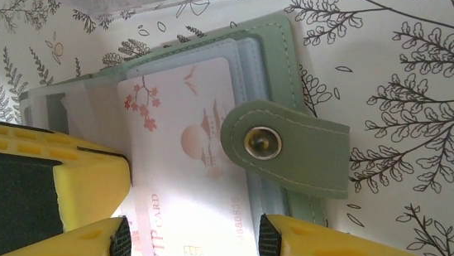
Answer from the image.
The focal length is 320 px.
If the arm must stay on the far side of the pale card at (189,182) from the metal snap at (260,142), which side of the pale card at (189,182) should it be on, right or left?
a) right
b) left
b
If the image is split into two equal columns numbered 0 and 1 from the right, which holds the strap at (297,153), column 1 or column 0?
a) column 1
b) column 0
b
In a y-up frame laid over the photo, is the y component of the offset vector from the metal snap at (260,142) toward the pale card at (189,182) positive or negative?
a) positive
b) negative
b
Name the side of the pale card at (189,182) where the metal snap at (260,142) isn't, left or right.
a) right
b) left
b
